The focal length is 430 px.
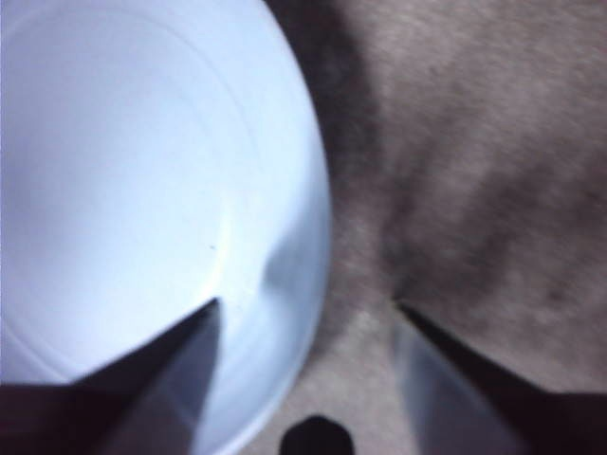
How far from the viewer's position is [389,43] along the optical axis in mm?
129

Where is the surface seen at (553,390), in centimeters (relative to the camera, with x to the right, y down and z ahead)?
(7.2, 4.9, 12.8)

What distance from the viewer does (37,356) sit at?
186 millimetres

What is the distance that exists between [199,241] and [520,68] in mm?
116

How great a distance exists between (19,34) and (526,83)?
0.18 metres

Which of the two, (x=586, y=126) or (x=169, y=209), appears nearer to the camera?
(x=586, y=126)

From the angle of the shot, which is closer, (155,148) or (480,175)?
(480,175)

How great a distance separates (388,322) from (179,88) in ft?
0.35

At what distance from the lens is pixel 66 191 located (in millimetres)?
171

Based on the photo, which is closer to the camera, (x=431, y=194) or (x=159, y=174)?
(x=431, y=194)

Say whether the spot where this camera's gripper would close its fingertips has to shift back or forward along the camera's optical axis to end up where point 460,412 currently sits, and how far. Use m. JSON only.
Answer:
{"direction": "back", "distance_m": 0.047}

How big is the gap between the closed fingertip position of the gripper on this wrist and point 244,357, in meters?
0.03

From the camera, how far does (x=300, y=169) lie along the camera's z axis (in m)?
0.13

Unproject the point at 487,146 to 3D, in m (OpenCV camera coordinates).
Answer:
(0.051, -0.023, 0.125)

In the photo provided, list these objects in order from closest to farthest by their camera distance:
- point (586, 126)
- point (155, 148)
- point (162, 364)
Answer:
point (162, 364) → point (586, 126) → point (155, 148)

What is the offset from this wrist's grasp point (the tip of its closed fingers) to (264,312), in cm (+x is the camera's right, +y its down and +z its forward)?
(-1.6, 0.4, 1.4)

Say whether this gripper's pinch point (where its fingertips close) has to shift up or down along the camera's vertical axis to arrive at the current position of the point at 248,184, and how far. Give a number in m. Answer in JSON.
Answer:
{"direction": "up", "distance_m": 0.040}

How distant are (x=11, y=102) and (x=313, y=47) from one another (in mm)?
127

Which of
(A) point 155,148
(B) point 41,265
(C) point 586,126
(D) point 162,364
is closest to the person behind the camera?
(D) point 162,364

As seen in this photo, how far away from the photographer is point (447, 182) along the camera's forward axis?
0.13 metres

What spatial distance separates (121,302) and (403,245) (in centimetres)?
11.2

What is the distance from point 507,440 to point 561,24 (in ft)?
0.35

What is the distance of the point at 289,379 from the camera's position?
4.96 inches

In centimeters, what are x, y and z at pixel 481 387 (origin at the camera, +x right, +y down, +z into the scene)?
(3.3, 3.1, 8.4)

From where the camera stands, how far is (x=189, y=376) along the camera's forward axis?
100 millimetres

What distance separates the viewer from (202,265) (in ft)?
0.51

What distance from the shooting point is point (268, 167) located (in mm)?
141
